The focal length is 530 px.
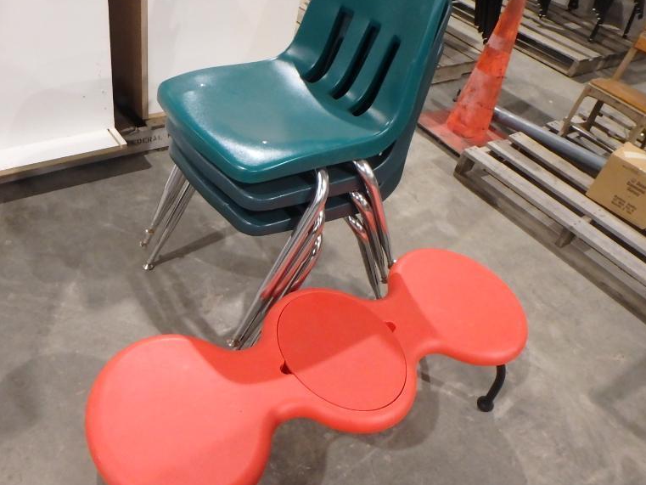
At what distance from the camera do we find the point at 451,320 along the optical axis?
4.12 feet

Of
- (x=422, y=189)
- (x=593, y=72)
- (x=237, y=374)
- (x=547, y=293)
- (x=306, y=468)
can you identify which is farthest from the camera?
(x=593, y=72)

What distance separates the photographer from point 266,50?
2.08m

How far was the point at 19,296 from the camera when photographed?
1.43m

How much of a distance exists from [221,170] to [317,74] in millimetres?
447

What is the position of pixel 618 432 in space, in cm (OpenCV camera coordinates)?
(82, 53, 151)

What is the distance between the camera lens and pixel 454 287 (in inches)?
52.7

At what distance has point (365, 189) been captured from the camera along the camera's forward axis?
4.04ft

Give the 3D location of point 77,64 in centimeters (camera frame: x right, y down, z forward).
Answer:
(-77, -55, 164)

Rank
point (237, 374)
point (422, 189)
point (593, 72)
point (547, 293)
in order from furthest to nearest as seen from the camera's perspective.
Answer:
point (593, 72)
point (422, 189)
point (547, 293)
point (237, 374)

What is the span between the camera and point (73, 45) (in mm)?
1594

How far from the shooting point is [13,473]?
3.61ft

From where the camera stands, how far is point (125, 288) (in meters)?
1.53

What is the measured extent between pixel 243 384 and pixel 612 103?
8.06ft

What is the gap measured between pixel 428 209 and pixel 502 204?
13.4 inches

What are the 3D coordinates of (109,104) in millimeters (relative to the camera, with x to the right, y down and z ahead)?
(-726, -468, 1787)

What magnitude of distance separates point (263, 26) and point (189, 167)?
1.01 metres

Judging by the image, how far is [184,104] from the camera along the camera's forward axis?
1.12 meters

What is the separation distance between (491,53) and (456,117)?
32 cm

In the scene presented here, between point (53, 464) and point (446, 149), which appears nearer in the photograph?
point (53, 464)

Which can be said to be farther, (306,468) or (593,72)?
(593,72)

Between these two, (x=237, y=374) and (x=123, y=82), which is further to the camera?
(x=123, y=82)

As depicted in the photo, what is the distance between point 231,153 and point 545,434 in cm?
113
